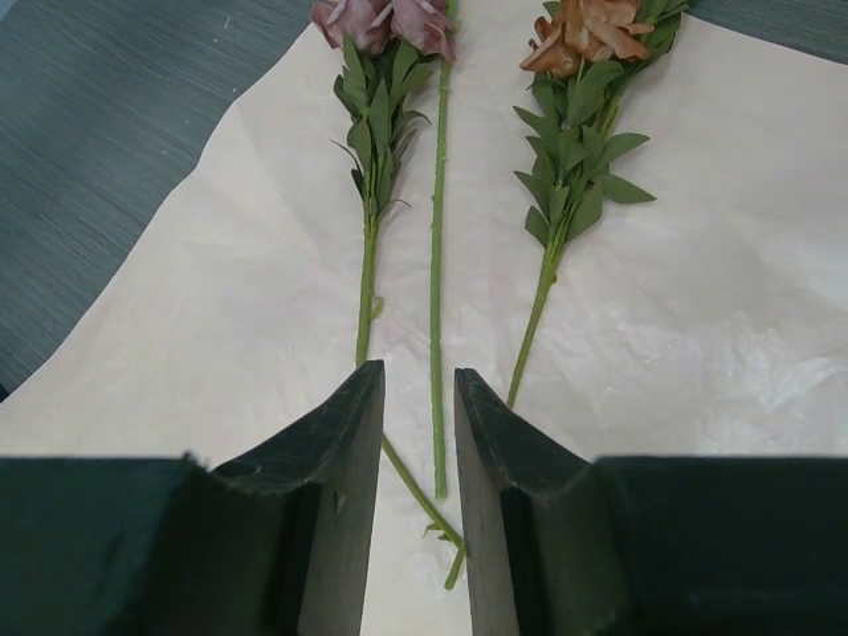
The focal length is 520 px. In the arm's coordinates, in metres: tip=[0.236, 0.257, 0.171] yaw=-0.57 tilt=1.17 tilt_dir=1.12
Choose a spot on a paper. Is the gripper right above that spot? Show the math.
Paper: pixel (693, 337)
Where the gripper would land: (492, 422)
Gap right in the image: about 0.108 m
Gap up in the image: about 0.042 m
Image right, in the arm's axes = (cos(yaw), sin(yaw)) = (cos(-0.57), sin(-0.57)) = (0.842, -0.540)
Image up, in the arm's axes = (-sin(yaw), cos(yaw)) = (0.540, 0.842)
Move = gap right * image right + gap up * image up = 0.108 * (0.842, -0.540) + 0.042 * (0.540, 0.842) = (0.114, -0.023) m
Target = tip + move = (0.236, 0.257) + (0.114, -0.023) = (0.350, 0.234) m
Length of the move = sqrt(0.114^2 + (-0.023)^2) = 0.116 m
Lined up (within 0.02 m)? 0.116 >= 0.02, so no
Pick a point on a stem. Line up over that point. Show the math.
Stem: pixel (549, 261)
Where the gripper would land: (492, 422)
Gap right in the image: about 0.037 m
Gap up in the image: about 0.088 m
Image right, in the arm's axes = (cos(yaw), sin(yaw)) = (cos(-0.57), sin(-0.57)) = (0.842, -0.540)
Image up, in the arm's axes = (-sin(yaw), cos(yaw)) = (0.540, 0.842)
Move = gap right * image right + gap up * image up = 0.037 * (0.842, -0.540) + 0.088 * (0.540, 0.842) = (0.079, 0.054) m
Target = tip + move = (0.236, 0.257) + (0.079, 0.054) = (0.315, 0.311) m
Length of the move = sqrt(0.079^2 + 0.054^2) = 0.096 m
Already lined up (within 0.02 m)? 0.096 >= 0.02, so no
